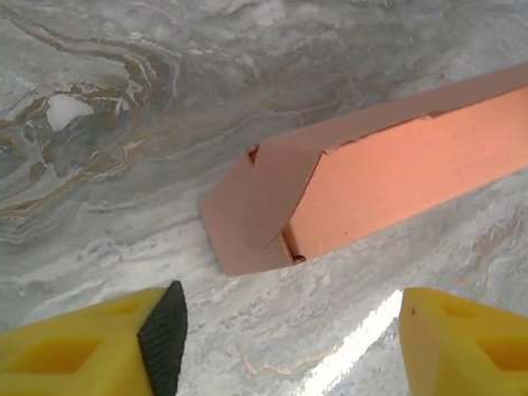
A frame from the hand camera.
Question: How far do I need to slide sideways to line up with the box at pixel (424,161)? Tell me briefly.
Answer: Close to 4.9 centimetres to the right.

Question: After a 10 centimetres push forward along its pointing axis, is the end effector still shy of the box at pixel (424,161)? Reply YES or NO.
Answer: NO

